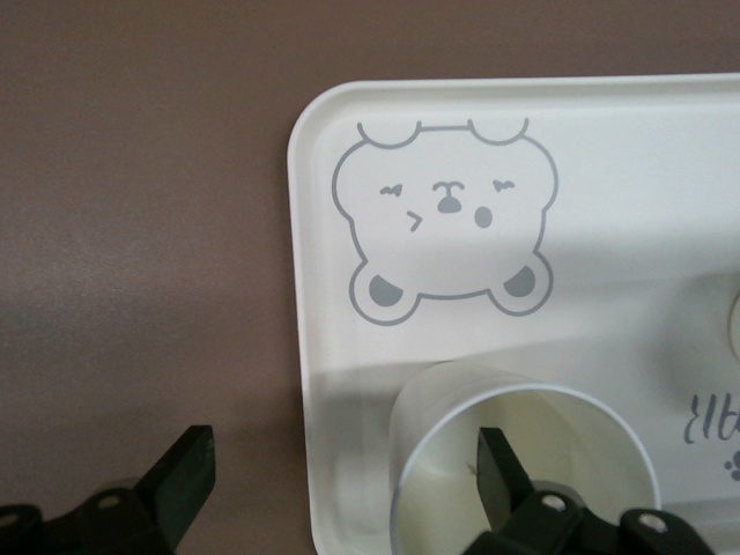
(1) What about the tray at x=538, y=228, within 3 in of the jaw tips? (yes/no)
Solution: No
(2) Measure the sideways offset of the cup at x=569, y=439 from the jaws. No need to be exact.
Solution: Right 4 in
